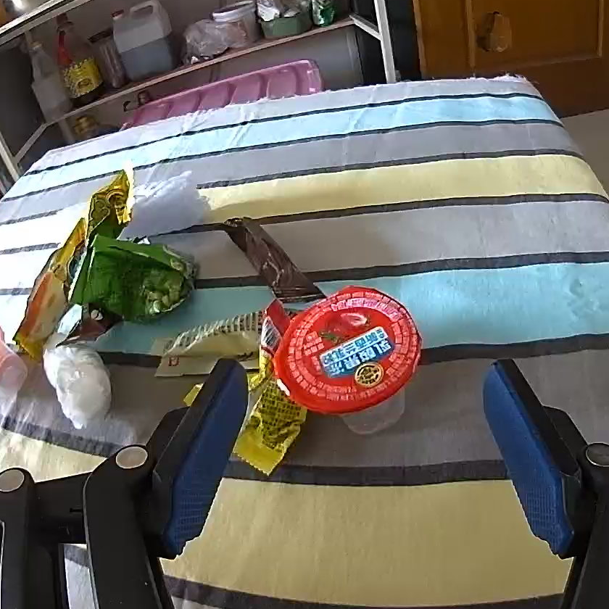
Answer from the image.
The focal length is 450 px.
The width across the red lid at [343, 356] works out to 0.05 m.
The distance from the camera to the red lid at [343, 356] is 0.14 m.
